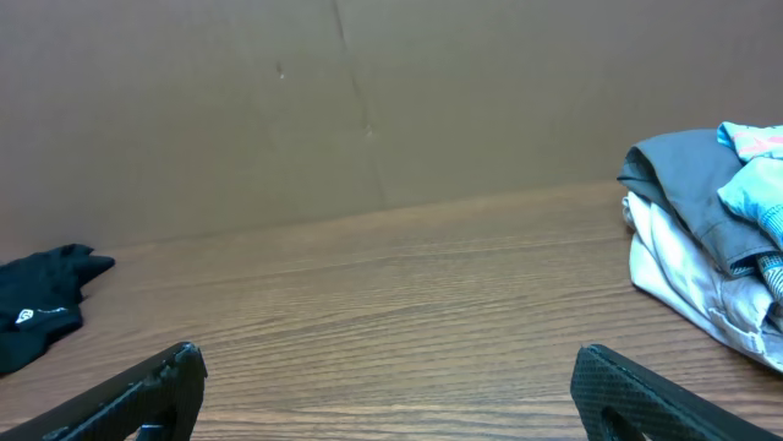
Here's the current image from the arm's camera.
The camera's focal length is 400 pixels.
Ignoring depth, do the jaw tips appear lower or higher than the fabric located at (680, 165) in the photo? In the photo, the jaw tips appear lower than the fabric located at (680, 165).
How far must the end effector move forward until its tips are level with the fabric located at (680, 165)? Looking down the gripper's axis, the fingertips are behind the fabric located at (680, 165) by 27.1 centimeters.
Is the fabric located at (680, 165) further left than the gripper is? No
